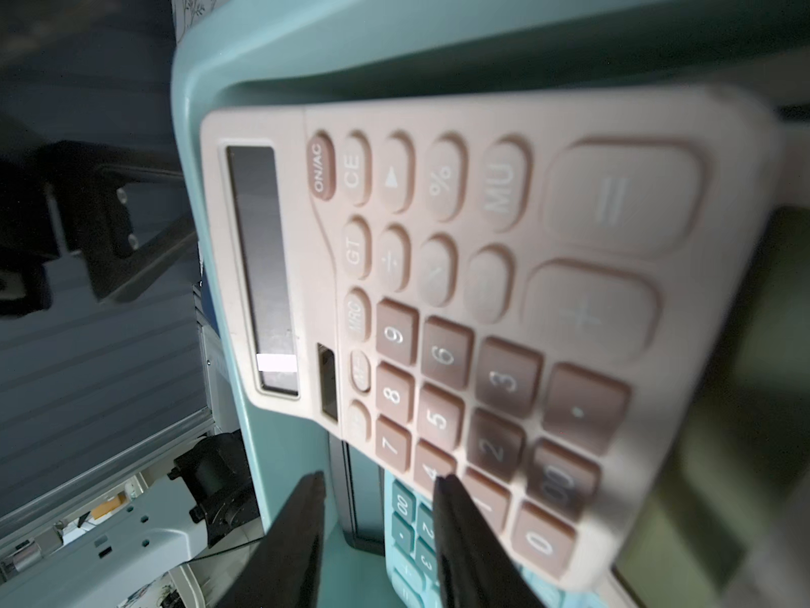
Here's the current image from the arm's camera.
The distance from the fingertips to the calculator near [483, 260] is 2.6 in.
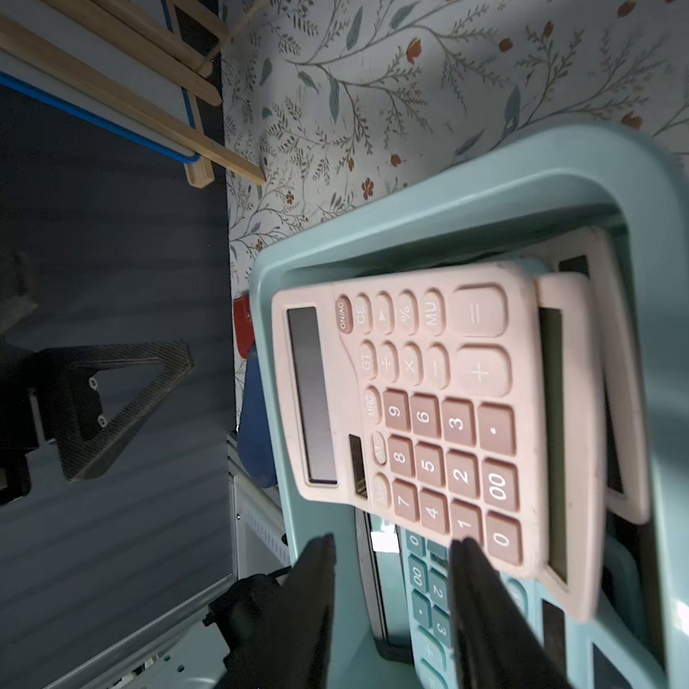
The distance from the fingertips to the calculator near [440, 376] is 2.9 in.
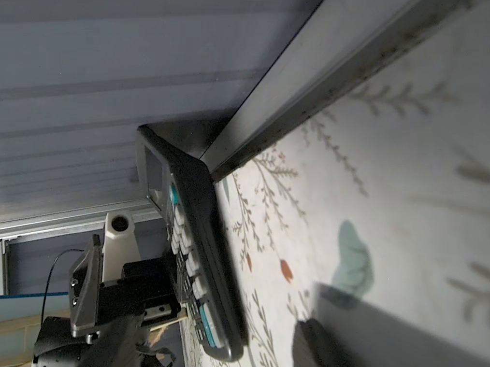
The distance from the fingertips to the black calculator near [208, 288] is 3.0 in.
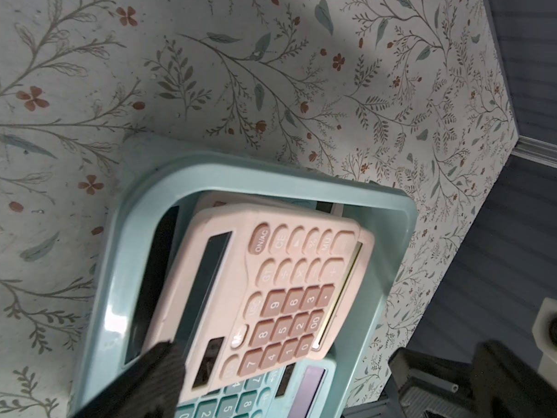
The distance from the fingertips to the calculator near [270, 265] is 4.0 in.
